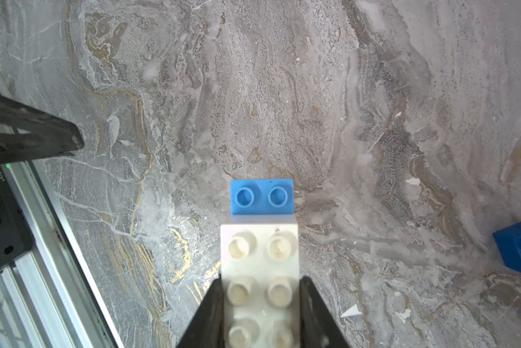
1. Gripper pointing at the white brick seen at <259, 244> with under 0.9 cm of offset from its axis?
No
